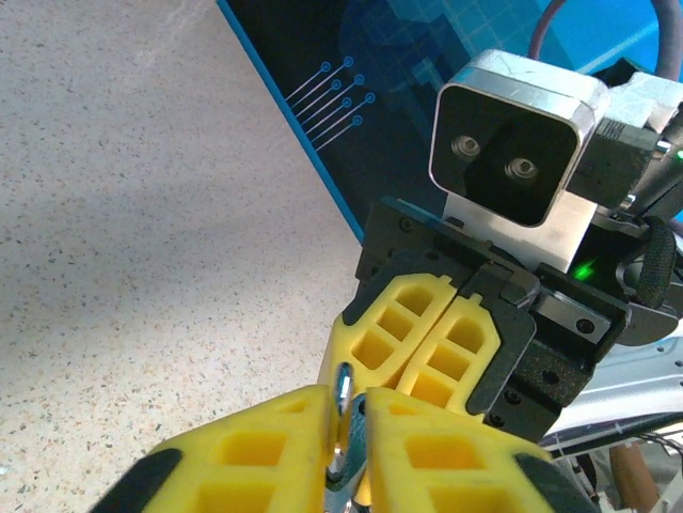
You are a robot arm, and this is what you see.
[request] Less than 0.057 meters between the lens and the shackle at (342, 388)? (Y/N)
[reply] N.
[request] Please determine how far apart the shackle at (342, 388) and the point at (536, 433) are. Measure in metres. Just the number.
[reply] 0.114
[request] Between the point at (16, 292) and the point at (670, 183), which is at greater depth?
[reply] point at (16, 292)
